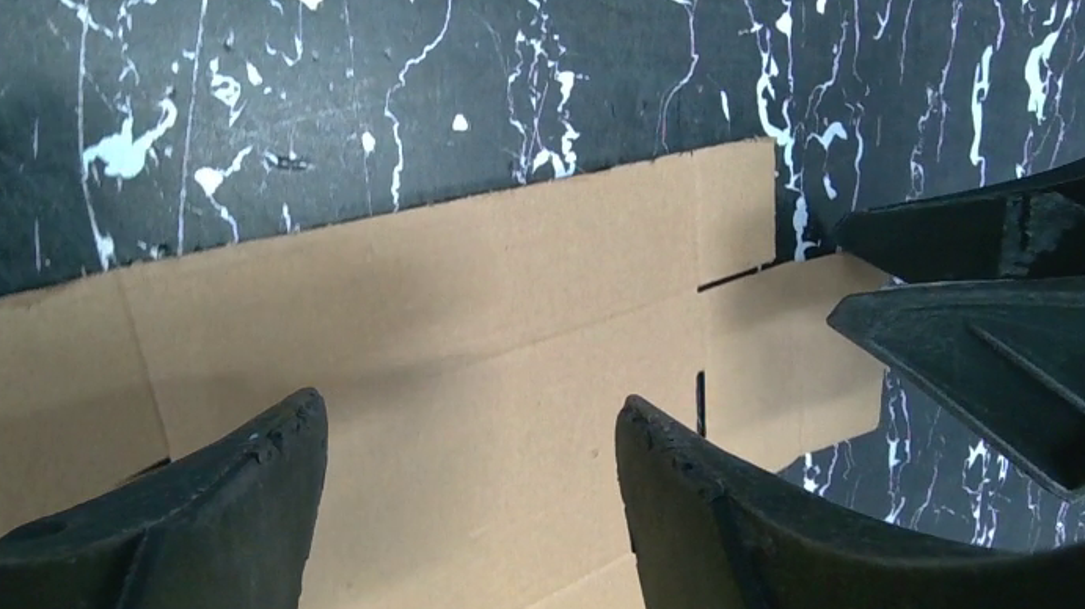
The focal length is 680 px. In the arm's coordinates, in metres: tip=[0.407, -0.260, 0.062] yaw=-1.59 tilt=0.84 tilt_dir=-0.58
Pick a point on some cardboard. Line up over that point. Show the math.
Cardboard: at (474, 317)
Going straight down, the gripper lands at: (389, 362)
Error right in the picture ≈ 0.026 m
Error up in the picture ≈ 0.009 m
Picture right, in the arm's axes = (cos(yaw), sin(yaw)) = (cos(-1.59), sin(-1.59)) = (-0.019, -1.000)
Picture up, in the arm's axes = (-sin(yaw), cos(yaw)) = (1.000, -0.019)
Move = error right * picture right + error up * picture up = 0.026 * (-0.019, -1.000) + 0.009 * (1.000, -0.019) = (0.009, -0.026) m
New position = tip + move = (0.407, -0.260) + (0.009, -0.026) = (0.416, -0.286) m
Distance to move = sqrt(0.009^2 + (-0.026)^2) = 0.028 m
Lined up already (within 0.02 m)? 0.028 >= 0.02, so no
